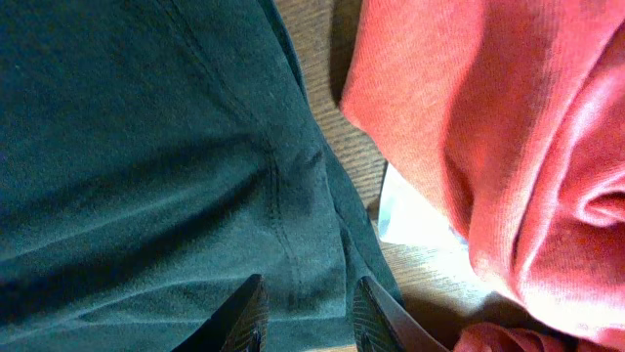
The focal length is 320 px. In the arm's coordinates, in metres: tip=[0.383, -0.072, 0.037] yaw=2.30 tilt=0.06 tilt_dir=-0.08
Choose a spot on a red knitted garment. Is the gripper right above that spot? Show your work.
Red knitted garment: pixel (488, 128)
Where the gripper would land: (313, 221)
Gap right in the image ≈ 0.054 m
Gap up in the image ≈ 0.043 m
Image right, in the arm's axes = (cos(yaw), sin(yaw)) = (cos(2.30), sin(2.30)) = (-0.666, 0.746)
Image up, in the arm's axes = (-sin(yaw), cos(yaw)) = (-0.746, -0.666)
Move = gap right · image right + gap up · image up = 0.054 · (-0.666, 0.746) + 0.043 · (-0.746, -0.666) = (-0.068, 0.012) m
Target = tip + move = (0.383, -0.072) + (-0.068, 0.012) = (0.315, -0.060) m
Distance to move = √((-0.068)² + 0.012²) = 0.069 m
Lined up (within 0.02 m)? 0.069 ≥ 0.02, so no
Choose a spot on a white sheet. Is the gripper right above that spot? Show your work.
White sheet: pixel (410, 220)
Where the gripper would land: (313, 221)
Gap right in the image ≈ 0.040 m
Gap up in the image ≈ -0.001 m
Image right, in the arm's axes = (cos(yaw), sin(yaw)) = (cos(2.30), sin(2.30)) = (-0.666, 0.746)
Image up, in the arm's axes = (-sin(yaw), cos(yaw)) = (-0.746, -0.666)
Move = gap right · image right + gap up · image up = 0.040 · (-0.666, 0.746) + (-0.001) · (-0.746, -0.666) = (-0.026, 0.031) m
Target = tip + move = (0.383, -0.072) + (-0.026, 0.031) = (0.357, -0.041) m
Distance to move = √((-0.026)² + 0.031²) = 0.040 m
Lined up (within 0.02 m)? 0.040 ≥ 0.02, so no
